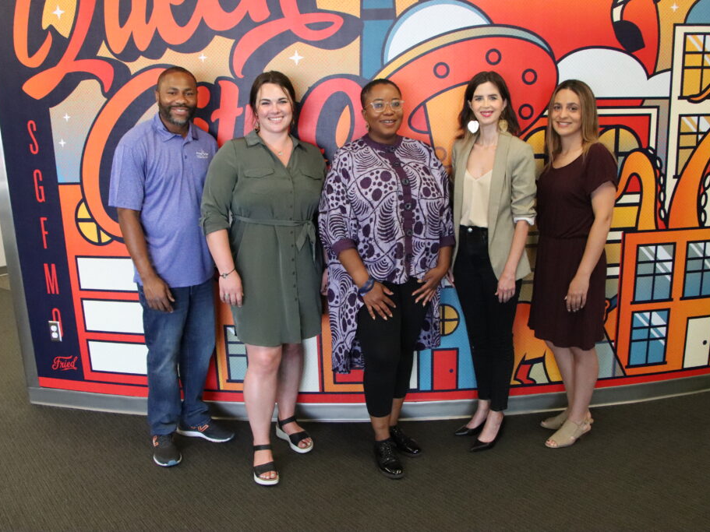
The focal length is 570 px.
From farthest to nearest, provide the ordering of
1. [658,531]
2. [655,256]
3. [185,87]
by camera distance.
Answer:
[655,256]
[185,87]
[658,531]

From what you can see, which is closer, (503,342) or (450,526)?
(450,526)

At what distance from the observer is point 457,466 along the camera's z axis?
258 cm

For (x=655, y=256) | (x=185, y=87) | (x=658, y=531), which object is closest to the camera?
(x=658, y=531)

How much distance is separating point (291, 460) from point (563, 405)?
1503 millimetres

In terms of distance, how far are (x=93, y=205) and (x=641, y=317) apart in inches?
116

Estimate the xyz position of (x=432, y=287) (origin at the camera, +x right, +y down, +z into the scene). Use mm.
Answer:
(334, 90, 2459)

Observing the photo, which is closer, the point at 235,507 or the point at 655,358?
the point at 235,507

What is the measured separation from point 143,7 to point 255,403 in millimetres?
1938

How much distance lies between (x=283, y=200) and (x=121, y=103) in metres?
1.11

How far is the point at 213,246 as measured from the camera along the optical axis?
2340 mm

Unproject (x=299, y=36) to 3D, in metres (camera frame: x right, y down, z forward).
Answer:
(-0.26, -1.08, 2.70)

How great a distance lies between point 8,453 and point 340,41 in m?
2.54

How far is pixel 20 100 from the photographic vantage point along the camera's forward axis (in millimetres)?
2903

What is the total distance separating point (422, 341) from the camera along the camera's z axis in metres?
2.60

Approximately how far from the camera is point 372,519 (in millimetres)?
2232

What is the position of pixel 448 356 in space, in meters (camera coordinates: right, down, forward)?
(0.49, 0.48, 3.02)

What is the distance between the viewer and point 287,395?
2778 mm

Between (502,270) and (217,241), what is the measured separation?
1215 millimetres

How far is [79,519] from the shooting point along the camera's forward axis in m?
2.27

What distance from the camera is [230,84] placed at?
2762mm

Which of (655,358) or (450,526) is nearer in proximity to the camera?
(450,526)

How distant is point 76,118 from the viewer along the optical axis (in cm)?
288
